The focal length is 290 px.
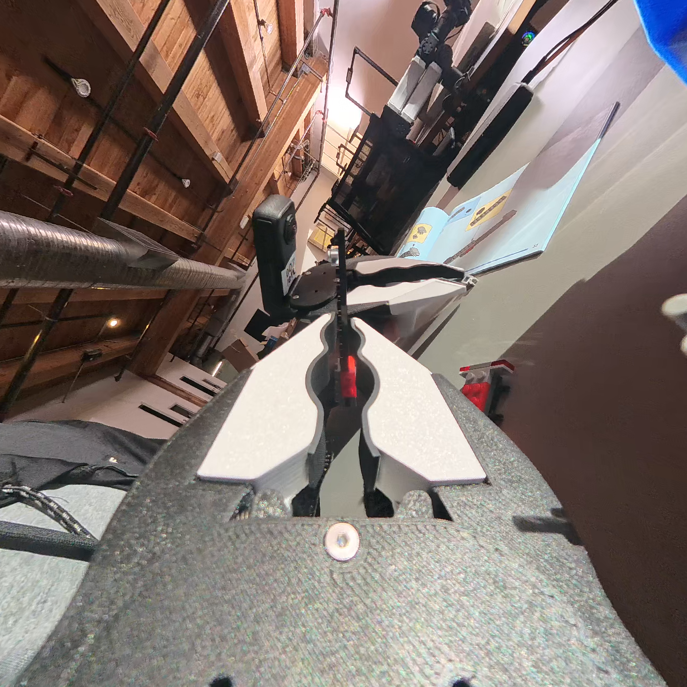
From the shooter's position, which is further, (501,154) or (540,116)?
(501,154)

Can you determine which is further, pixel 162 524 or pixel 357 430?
pixel 357 430

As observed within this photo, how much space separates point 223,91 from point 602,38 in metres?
5.391

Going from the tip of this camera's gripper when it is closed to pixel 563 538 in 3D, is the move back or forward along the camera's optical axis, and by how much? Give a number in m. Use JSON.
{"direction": "back", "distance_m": 0.098}

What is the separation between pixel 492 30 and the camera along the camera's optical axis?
3.398ft

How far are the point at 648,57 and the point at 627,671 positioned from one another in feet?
1.103

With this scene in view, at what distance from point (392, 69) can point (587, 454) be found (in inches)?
232.56

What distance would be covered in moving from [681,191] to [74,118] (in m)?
3.989

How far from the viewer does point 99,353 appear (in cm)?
425.9

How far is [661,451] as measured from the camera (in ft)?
0.291

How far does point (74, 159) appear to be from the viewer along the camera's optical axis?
2.316 m

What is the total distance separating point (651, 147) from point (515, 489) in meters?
0.208

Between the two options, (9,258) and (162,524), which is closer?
(162,524)

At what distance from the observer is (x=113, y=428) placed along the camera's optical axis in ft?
1.100

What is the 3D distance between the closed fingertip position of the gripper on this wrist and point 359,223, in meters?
1.461

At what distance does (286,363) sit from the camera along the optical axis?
98 millimetres

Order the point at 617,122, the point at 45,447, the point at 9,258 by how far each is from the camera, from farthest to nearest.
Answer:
the point at 9,258
the point at 45,447
the point at 617,122

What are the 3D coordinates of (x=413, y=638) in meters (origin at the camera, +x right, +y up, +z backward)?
(0.010, -0.042, -0.041)

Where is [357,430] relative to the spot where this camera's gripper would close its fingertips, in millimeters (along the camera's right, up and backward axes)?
(15, -103, -139)

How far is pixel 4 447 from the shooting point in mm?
252

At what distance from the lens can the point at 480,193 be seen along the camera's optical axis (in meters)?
0.346

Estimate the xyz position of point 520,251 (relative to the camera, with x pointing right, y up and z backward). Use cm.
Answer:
(12.8, 6.7, -20.9)

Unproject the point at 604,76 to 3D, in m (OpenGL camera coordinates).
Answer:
(0.212, 0.217, -0.234)

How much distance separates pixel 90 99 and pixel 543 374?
13.151 ft

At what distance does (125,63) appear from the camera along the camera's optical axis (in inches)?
103.12

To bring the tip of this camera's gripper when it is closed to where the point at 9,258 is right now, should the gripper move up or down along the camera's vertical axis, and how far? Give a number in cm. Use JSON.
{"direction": "up", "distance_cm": 48.3}

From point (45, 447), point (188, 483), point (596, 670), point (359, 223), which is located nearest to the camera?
point (596, 670)
